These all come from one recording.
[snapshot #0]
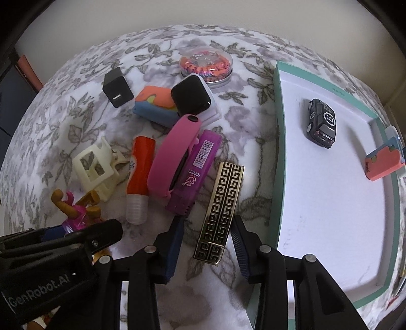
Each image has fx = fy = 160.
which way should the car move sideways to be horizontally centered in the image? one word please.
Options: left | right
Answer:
left
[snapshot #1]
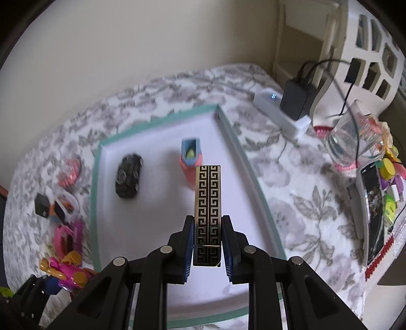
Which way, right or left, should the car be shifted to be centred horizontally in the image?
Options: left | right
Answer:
right
